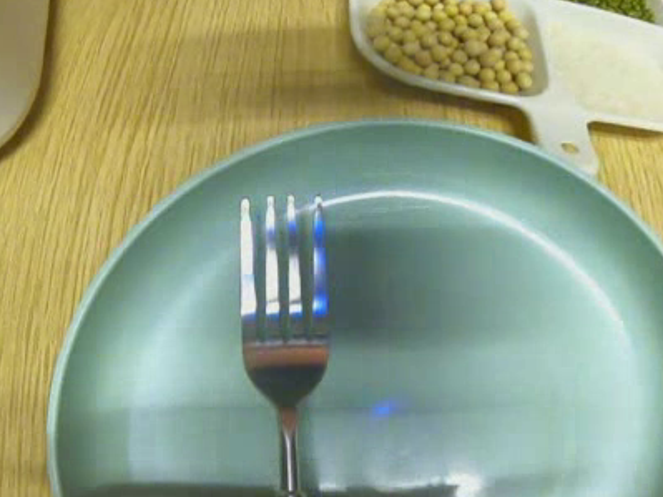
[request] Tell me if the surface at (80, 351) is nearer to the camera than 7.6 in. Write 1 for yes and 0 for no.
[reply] 1
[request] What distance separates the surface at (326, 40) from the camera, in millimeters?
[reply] Somewhere near 224 mm.
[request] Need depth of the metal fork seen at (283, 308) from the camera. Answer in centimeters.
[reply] Around 15.0 cm.
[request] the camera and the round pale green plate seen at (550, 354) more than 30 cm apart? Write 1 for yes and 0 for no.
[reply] 0
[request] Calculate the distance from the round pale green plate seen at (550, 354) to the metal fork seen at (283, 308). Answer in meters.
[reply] Close to 0.090 m.
